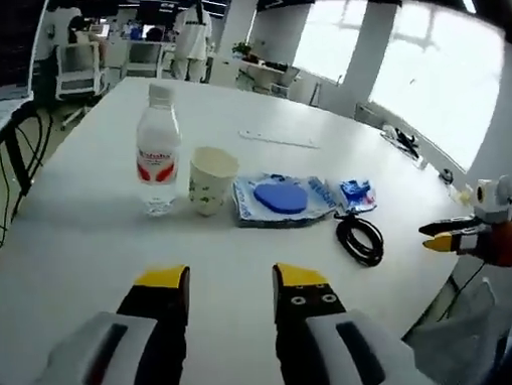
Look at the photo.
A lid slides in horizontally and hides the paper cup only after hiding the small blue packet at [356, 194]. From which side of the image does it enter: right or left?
Right
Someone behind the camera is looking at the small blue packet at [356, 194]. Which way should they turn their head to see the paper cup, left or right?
Left
